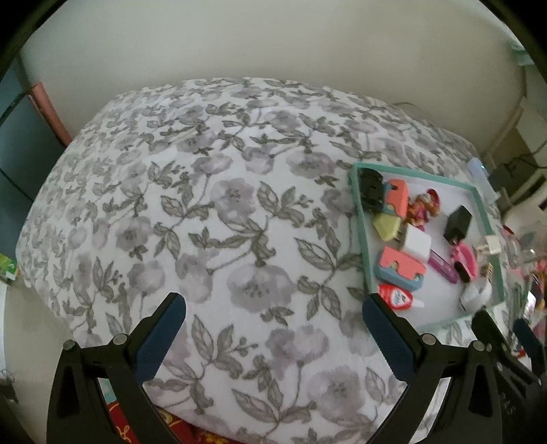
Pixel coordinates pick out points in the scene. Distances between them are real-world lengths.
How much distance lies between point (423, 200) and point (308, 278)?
205 mm

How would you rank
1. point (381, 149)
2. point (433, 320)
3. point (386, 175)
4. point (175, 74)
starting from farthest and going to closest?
point (175, 74) → point (381, 149) → point (386, 175) → point (433, 320)

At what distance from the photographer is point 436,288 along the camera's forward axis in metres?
0.22

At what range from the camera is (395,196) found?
252 millimetres

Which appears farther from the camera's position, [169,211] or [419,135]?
[419,135]

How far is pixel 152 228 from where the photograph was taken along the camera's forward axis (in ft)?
0.89

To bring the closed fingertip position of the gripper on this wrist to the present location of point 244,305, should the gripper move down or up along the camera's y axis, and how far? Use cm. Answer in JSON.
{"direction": "down", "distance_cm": 4.6}

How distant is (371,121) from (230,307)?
43.4 centimetres

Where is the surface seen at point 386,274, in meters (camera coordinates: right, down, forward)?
(0.134, 0.047, 0.218)

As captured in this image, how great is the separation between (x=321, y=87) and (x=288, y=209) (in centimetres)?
37.6

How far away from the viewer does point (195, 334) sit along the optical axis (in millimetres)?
213

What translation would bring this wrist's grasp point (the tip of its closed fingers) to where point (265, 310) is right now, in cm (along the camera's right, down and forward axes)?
(-0.8, 5.0, 9.6)

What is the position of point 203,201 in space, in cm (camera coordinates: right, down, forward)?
(-9.8, -4.7, 28.7)

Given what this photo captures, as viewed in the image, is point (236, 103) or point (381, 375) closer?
point (381, 375)

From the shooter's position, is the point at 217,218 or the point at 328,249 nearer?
the point at 328,249

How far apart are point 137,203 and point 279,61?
48.5cm

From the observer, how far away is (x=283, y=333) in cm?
21.4

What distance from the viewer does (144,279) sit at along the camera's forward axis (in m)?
0.24

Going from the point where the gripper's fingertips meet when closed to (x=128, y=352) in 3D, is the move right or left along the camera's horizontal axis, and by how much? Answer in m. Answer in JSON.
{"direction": "left", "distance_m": 0.055}

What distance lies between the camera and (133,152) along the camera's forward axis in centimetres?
34.5

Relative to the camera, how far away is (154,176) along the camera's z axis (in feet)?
1.02

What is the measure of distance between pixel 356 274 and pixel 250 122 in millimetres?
321

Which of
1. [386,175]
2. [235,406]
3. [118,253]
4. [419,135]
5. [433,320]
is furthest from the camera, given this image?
[419,135]

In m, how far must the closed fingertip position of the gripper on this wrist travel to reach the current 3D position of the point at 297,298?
0.11

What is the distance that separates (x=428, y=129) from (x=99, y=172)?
2.565ft

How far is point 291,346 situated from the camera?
20.8cm

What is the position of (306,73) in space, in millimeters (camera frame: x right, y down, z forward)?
(89, -423, 426)
